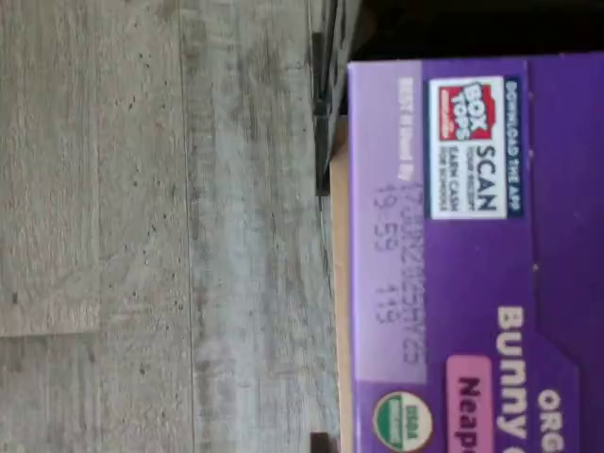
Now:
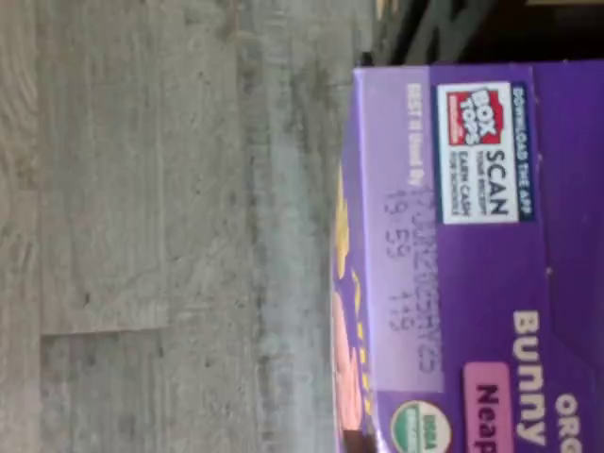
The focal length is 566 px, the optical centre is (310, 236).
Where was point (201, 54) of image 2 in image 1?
[141, 34]
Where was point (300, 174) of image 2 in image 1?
[247, 164]
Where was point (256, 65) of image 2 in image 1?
[200, 46]
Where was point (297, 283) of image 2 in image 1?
[242, 283]
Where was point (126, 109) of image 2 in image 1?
[59, 94]
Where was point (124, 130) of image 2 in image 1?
[56, 117]
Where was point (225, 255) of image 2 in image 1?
[163, 252]
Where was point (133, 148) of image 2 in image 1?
[66, 136]
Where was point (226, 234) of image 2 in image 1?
[165, 229]
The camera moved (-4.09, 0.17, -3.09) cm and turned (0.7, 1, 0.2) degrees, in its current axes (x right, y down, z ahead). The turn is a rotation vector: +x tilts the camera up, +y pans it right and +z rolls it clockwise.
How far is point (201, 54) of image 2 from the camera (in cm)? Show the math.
In image 1: (141, 34)
Lens distortion: small
Corrected for the turn = (141, 34) rotated by (-0.7, -1, -0.2) degrees = (130, 41)
Shift in x = 130 - 201 = -71 px
Pixels from centre = 130 - 310 = -180 px
Depth = (focal length * move right - pixels from centre * move ahead) / shift = (566 * (-4.09) - (-180) * (-3.09)) / (-71) = (-2314.94 - 556.2) / (-71) = -2871.14 / (-71) = 40.4 cm
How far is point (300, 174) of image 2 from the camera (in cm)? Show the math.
In image 1: (247, 164)
Lens distortion: small
Corrected for the turn = (247, 164) rotated by (-0.7, -1, -0.2) degrees = (237, 171)
Shift in x = 237 - 300 = -63 px
Pixels from centre = 237 - 310 = -73 px
Depth = (focal length * move right - pixels from centre * move ahead) / shift = (566 * (-4.09) - (-73) * (-3.09)) / (-63) = (-2314.94 - 225.57) / (-63) = -2540.51 / (-63) = 40.3 cm
